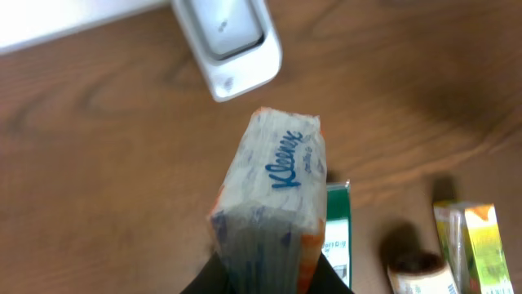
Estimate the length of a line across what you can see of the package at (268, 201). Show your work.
True size ≈ 2.6 cm
Endpoints: (218, 197), (325, 207)
Size in the image = √((325 - 218)² + (207 - 197)²) = 107 px
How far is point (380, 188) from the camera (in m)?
0.355
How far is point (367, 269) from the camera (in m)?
0.343
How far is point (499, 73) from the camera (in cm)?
38.3
